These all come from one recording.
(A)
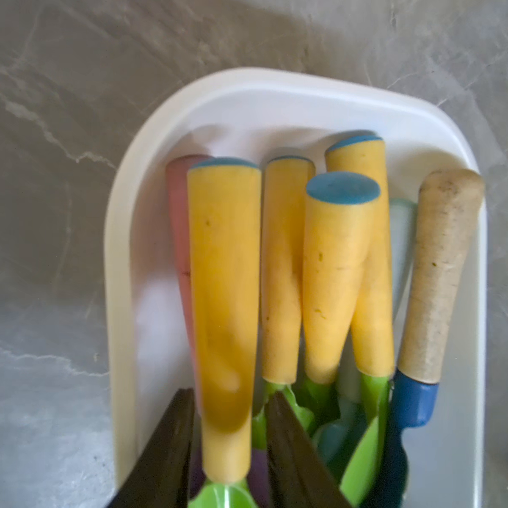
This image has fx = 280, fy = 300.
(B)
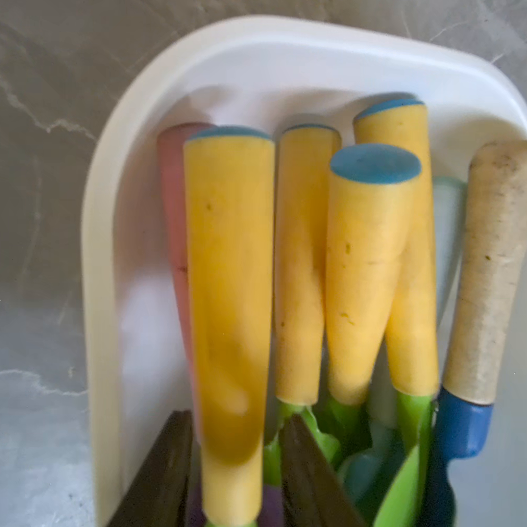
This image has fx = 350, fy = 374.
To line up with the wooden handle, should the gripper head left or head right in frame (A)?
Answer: right
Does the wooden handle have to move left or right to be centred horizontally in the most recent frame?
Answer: left
